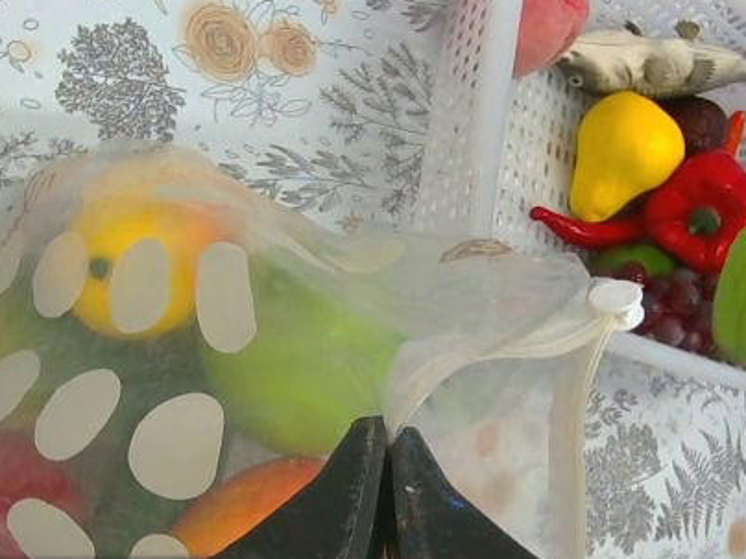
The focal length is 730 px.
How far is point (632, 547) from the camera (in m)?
0.589
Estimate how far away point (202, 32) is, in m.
0.366
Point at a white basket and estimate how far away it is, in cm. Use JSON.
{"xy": [479, 115], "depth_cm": 34.1}
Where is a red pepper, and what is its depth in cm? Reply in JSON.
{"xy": [700, 209], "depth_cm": 47.8}
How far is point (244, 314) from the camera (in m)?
0.234
